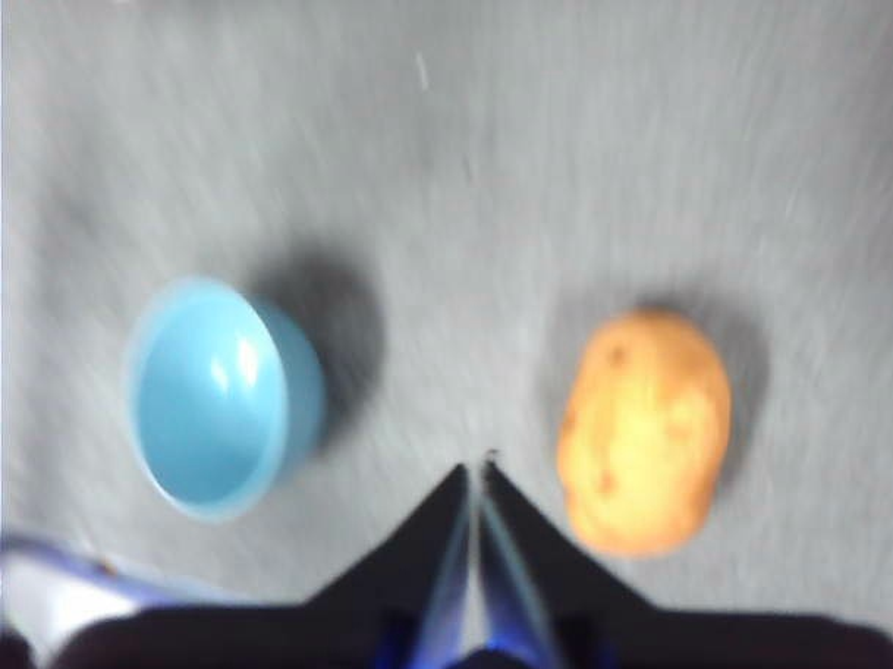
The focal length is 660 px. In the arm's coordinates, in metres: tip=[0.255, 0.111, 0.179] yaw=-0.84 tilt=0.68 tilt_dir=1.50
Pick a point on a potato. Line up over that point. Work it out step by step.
Potato: pixel (644, 432)
Where the gripper would land: (641, 452)
Error right in the image ≈ 0.001 m
Error up in the image ≈ 0.007 m
Image right, in the arm's axes = (cos(yaw), sin(yaw)) = (cos(-0.84), sin(-0.84)) = (0.667, -0.745)
Image up, in the arm's axes = (-sin(yaw), cos(yaw)) = (0.745, 0.667)
Move = error right × image right + error up × image up = 0.001 × (0.667, -0.745) + 0.007 × (0.745, 0.667) = (0.006, 0.004) m
Target = tip + move = (0.255, 0.111) + (0.006, 0.004) = (0.261, 0.115) m
Distance to move = √(0.006² + 0.004²) = 0.007 m
Lined up already (within 0.02 m)? 0.007 < 0.02, so yes
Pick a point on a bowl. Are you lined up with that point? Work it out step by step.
Bowl: pixel (220, 398)
Where the gripper would land: (641, 452)
Error right in the image ≈ -0.269 m
Error up in the image ≈ 0.021 m
Image right, in the arm's axes = (cos(yaw), sin(yaw)) = (cos(-0.84), sin(-0.84)) = (0.667, -0.745)
Image up, in the arm's axes = (-sin(yaw), cos(yaw)) = (0.745, 0.667)
Move = error right × image right + error up × image up = -0.269 × (0.667, -0.745) + 0.021 × (0.745, 0.667) = (-0.164, 0.214) m
Target = tip + move = (0.255, 0.111) + (-0.164, 0.214) = (0.091, 0.325) m
Distance to move = √((-0.164)² + 0.214²) = 0.270 m
Lined up (within 0.02 m)? 0.270 ≥ 0.02, so no
